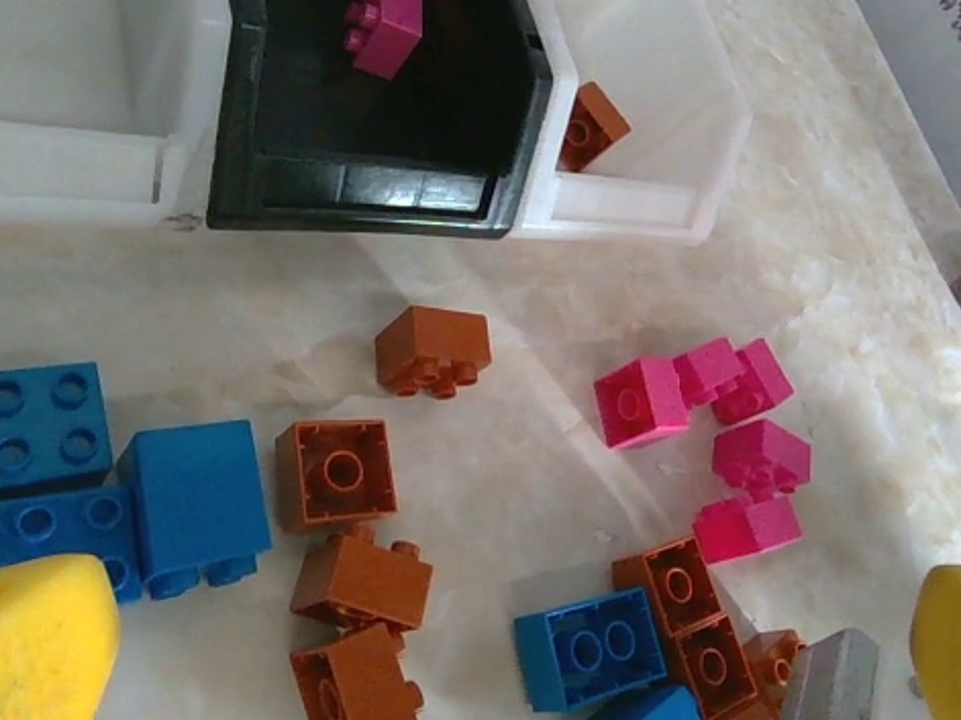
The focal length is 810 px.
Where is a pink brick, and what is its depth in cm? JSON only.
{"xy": [639, 400], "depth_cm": 33.5}
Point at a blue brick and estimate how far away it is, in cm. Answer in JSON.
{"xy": [586, 651], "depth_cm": 28.1}
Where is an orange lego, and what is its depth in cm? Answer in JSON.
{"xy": [431, 349], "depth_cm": 28.0}
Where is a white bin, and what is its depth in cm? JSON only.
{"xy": [52, 9], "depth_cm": 28.6}
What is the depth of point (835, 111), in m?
0.614
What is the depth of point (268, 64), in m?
0.328
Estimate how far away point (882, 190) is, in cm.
60.3
